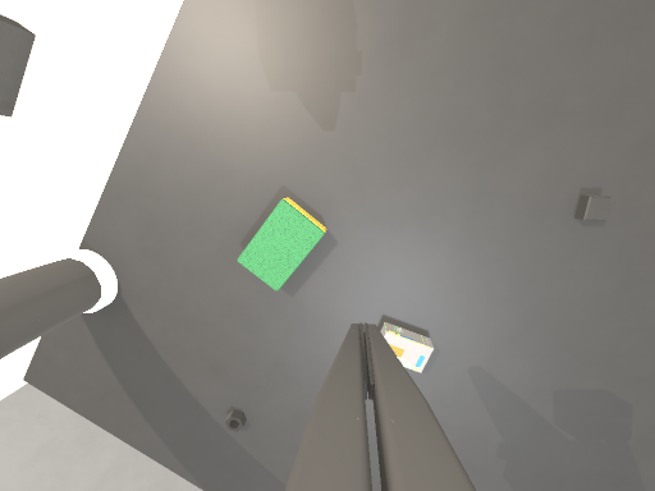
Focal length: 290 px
The lateral correction needed for the box @ (408, 347) is to the right.
Going by the hand-eye camera, the hand must shift toward the spot at (398, 62) up.
The TCP must translate sideways to align with the sponge @ (282, 243), by 84 mm to the left.
Getting the TCP in line with the nut @ (236, 421) takes 175 mm to the left and 311 mm down.
